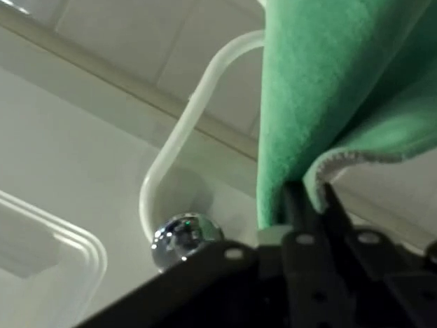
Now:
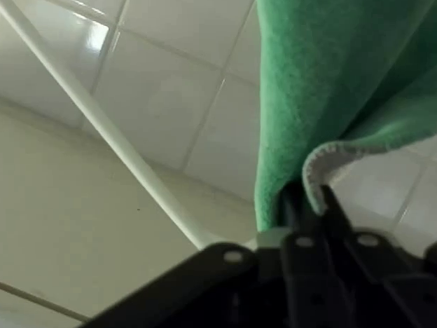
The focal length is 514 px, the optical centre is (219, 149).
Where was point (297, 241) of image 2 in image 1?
on the gripper
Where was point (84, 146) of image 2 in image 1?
[55, 46]
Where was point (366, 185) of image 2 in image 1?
hidden
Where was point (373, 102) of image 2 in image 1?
moved
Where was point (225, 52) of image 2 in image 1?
out of view
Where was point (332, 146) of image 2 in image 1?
moved
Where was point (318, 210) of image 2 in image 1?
on the gripper
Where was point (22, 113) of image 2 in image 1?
out of view
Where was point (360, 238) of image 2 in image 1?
on the gripper
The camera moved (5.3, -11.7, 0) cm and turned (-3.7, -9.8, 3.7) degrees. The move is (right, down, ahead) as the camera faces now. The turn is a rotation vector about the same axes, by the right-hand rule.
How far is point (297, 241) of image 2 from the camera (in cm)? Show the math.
In image 1: it moves with the camera, so can't triangulate
Depth ≈ 12.6 cm
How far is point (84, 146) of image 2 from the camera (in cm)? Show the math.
In image 1: (55, 46)
Lens distortion: small
Without the rotation = (55, 46) rotated by (3.7, 9.8, -3.7) degrees = (139, 24)
Shift in y = 24 − 146 = -122 px
Pixels from centre = 24 − 149 = -125 px
Depth = (focal length × move down − pixels from centre × move ahead) ÷ shift = (514 × (-11.7) − (-125) × 0) ÷ (-122) = (-6013.8 − 0) ÷ (-122) = -6013.8 ÷ (-122) = 49.3 cm
